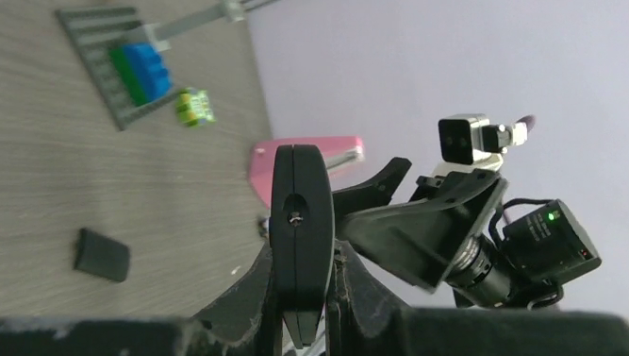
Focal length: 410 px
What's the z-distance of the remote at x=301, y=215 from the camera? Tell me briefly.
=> Maybe 94 millimetres.
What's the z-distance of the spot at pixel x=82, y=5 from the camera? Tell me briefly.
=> Maybe 446 millimetres.
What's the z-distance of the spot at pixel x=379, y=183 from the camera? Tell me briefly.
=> Maybe 373 millimetres.
